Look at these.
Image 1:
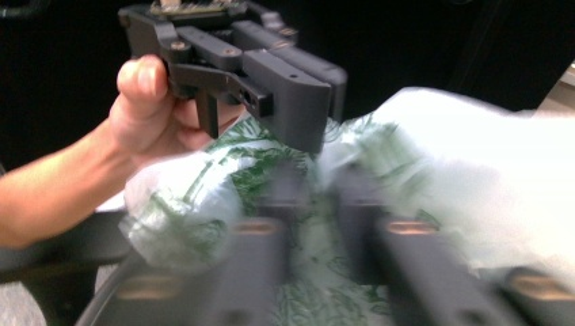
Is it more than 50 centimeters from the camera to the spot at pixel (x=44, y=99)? yes
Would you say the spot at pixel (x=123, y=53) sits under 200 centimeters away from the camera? yes
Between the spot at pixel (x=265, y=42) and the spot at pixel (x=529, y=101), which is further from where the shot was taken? the spot at pixel (x=529, y=101)
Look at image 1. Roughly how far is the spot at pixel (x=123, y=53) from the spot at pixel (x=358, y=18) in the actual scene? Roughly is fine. 97 centimeters
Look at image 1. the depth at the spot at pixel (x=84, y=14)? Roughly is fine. 100 centimeters
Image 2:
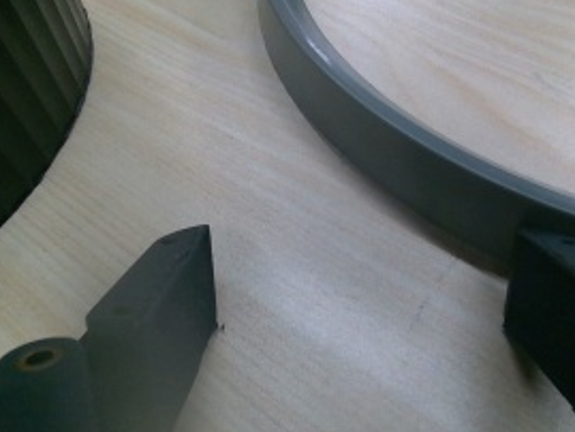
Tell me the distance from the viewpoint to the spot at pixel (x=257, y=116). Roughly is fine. 14 centimeters
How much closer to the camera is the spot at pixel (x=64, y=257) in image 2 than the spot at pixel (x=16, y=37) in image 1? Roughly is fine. 87 centimeters
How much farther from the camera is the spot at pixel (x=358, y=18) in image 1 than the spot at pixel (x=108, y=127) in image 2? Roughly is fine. 112 centimeters
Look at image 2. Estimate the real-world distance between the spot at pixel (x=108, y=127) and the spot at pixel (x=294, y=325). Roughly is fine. 8 centimeters
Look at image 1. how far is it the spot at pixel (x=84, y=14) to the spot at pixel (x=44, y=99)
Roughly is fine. 38 centimeters
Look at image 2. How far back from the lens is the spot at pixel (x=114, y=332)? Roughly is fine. 6 centimeters
